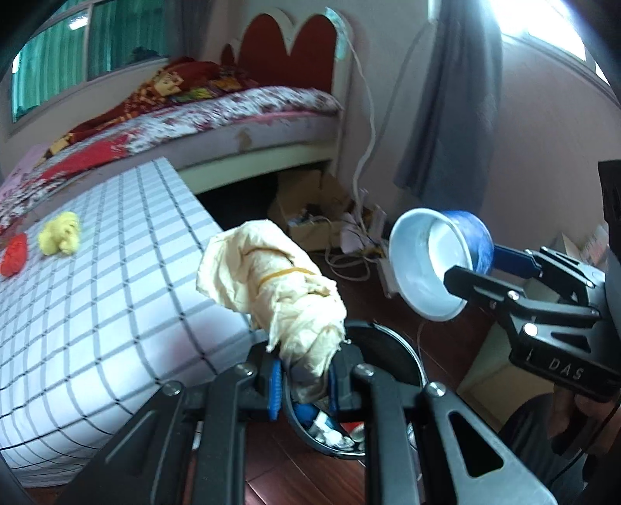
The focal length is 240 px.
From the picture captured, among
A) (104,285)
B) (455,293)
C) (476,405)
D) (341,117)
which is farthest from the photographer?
(341,117)

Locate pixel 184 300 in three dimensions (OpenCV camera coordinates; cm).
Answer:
(-10.2, 3.1, 18.4)

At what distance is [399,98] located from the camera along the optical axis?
0.644m

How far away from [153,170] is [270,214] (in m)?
0.611

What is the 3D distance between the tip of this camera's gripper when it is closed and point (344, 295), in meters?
0.648

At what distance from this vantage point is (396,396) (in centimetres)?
6.3

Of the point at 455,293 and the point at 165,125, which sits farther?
the point at 165,125

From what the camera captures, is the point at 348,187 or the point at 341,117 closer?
the point at 341,117

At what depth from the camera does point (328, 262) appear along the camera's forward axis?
862 mm

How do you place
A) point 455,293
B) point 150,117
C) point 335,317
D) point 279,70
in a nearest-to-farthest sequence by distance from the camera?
1. point 335,317
2. point 455,293
3. point 150,117
4. point 279,70

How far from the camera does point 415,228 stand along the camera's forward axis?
0.155m

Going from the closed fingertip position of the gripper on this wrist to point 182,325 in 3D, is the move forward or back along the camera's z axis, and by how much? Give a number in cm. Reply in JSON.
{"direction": "forward", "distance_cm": 3.7}

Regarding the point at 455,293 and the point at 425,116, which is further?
the point at 425,116

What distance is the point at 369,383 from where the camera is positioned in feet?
0.231

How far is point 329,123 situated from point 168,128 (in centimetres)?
61.5

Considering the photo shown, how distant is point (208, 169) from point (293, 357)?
725 millimetres

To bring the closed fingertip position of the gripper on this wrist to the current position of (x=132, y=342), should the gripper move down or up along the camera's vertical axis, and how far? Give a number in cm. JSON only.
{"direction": "down", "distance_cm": 2.9}

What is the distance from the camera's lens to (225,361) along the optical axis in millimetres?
184

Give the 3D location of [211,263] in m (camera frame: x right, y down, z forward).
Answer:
(-0.048, 0.000, 0.118)

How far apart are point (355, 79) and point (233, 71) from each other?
866 millimetres

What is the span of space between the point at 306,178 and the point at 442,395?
1.009 m

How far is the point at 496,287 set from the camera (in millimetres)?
95

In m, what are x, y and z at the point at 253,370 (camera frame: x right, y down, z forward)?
(-0.018, 0.039, 0.079)

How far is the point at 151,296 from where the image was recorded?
185 mm

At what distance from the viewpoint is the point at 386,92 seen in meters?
0.668

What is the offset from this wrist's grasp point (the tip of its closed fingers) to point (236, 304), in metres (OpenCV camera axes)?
(-0.033, -0.015, -0.019)

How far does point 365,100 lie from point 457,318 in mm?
893
